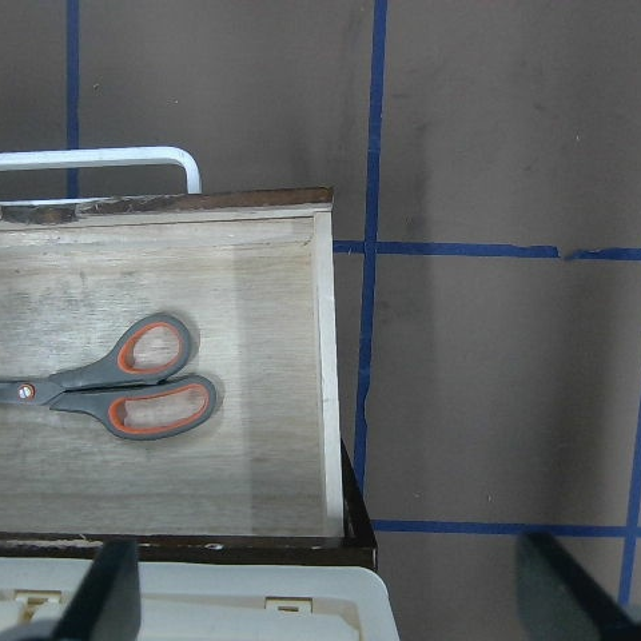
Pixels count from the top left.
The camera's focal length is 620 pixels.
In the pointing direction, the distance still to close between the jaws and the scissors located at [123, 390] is 0.24 m.
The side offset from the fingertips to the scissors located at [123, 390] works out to 0.11 m left.
